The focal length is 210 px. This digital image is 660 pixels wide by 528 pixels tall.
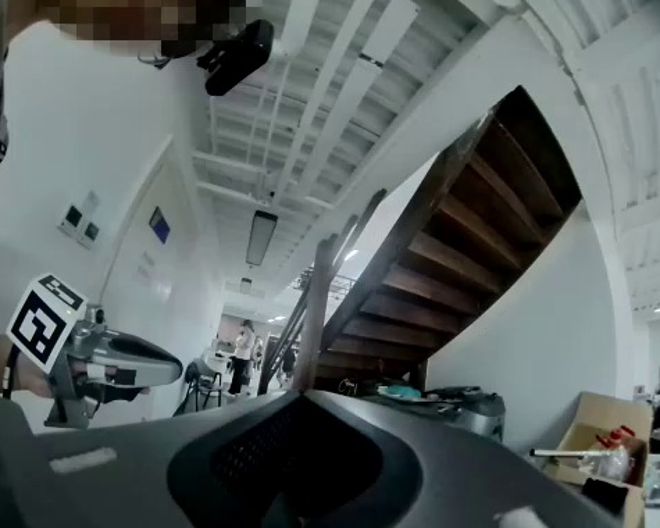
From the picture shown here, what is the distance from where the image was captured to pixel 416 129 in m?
0.96

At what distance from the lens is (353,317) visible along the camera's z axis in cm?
149.0

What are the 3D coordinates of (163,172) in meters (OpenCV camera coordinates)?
(-0.872, -0.517, 0.898)

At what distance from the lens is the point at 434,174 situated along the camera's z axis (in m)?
1.06

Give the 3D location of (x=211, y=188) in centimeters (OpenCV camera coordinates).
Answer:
(-88.3, -60.0, 143.6)

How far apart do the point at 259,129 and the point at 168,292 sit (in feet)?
4.50

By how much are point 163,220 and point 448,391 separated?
7.379 ft

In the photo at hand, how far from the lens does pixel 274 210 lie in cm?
172.5

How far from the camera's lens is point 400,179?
1.30 m

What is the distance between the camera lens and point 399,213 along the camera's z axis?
4.682 ft

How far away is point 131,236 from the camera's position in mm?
755

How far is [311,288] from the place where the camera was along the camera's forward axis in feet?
6.38

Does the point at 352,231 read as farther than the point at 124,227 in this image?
Yes

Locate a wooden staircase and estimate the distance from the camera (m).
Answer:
(477, 231), 1.212 m

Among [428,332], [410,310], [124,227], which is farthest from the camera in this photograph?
[428,332]

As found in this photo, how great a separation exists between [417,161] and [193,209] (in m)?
1.67

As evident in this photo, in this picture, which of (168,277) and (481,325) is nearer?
(168,277)

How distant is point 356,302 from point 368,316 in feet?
1.02
